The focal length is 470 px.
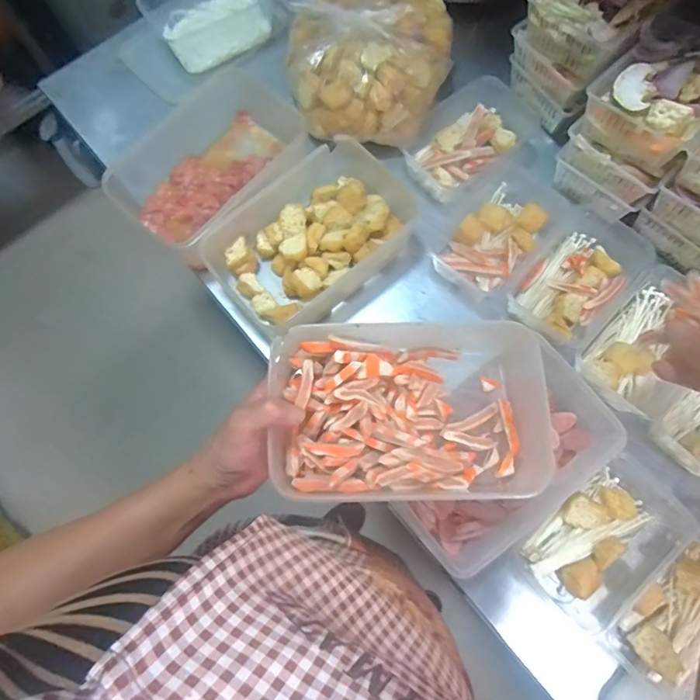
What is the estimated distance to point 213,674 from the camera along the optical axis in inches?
7.56

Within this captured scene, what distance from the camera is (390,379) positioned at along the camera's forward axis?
0.442 m

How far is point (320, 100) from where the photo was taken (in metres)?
0.576

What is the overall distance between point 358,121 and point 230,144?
0.610ft

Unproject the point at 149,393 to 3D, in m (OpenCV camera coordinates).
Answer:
(-0.802, 0.175, 1.885)

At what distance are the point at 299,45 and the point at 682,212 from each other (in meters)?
0.491

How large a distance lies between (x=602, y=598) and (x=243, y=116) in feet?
2.355

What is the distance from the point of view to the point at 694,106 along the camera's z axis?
468 millimetres

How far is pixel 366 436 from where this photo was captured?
40.4cm

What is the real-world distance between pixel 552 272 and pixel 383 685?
18.75 inches

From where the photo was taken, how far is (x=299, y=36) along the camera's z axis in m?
0.604

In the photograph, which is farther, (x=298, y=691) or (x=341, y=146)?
(x=341, y=146)

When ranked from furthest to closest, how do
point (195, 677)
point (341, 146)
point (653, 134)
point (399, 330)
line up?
point (341, 146)
point (653, 134)
point (399, 330)
point (195, 677)

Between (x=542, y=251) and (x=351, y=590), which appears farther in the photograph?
(x=542, y=251)

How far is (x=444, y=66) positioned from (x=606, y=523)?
580 millimetres

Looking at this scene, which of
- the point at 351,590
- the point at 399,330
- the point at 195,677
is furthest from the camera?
the point at 399,330

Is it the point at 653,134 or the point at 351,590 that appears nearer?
the point at 351,590

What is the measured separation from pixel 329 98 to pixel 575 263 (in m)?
0.350

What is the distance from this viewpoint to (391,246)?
532 millimetres

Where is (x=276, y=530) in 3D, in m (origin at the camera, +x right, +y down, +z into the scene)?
(-0.045, 0.112, 0.292)

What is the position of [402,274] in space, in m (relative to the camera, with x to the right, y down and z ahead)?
(0.066, -0.095, 0.590)

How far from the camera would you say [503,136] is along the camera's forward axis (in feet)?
1.999

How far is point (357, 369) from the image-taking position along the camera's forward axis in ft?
1.328
